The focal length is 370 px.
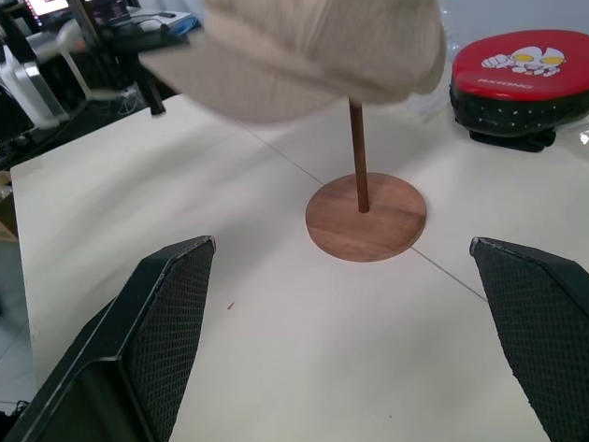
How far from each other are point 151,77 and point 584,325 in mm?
339

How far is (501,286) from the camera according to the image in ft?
0.295

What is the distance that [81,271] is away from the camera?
0.454 meters

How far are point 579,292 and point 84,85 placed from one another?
340 millimetres

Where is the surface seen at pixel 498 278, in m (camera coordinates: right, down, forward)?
(0.050, 0.014, 0.090)

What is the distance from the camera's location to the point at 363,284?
0.369 meters

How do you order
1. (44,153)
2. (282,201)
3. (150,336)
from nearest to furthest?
(150,336) < (282,201) < (44,153)

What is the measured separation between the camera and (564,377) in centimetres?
6.9

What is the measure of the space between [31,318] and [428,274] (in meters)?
0.442

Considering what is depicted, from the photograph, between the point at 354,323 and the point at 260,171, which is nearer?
the point at 354,323

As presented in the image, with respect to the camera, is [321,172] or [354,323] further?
[321,172]

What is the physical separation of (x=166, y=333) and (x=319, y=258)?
1.099 feet

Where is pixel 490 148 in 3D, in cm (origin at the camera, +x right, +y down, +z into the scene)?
(26.2, -9.8, 49.4)

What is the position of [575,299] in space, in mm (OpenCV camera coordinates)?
(50, 14, 66)

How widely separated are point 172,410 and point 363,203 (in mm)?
376

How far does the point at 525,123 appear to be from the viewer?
46.4cm

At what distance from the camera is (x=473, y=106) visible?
0.485 m

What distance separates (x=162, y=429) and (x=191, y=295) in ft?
0.089

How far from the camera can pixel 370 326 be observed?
33.2cm

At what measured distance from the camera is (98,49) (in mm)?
286

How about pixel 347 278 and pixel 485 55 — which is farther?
pixel 485 55

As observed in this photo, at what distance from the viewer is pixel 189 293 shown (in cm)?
8.2

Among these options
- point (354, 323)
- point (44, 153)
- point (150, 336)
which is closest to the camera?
point (150, 336)
